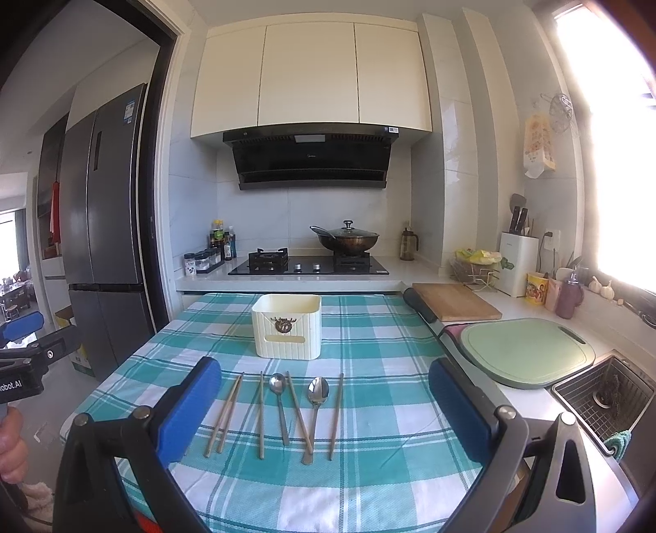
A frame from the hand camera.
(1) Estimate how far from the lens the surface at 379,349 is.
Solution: About 24.8 in from the camera.
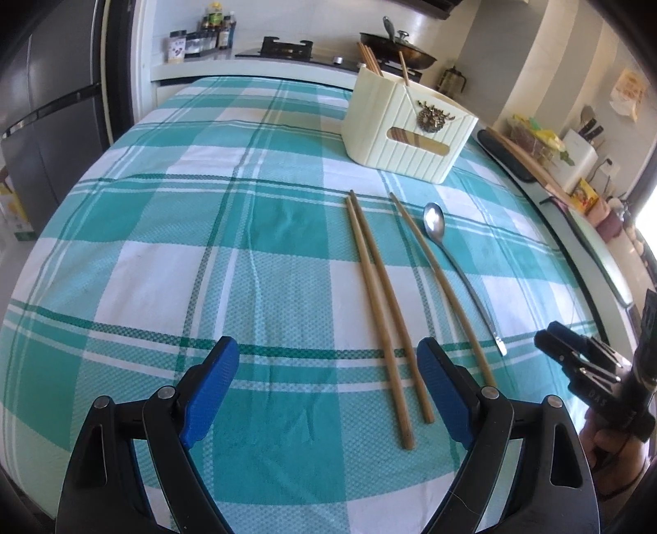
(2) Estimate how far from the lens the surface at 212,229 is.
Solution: About 7.7 in from the camera.
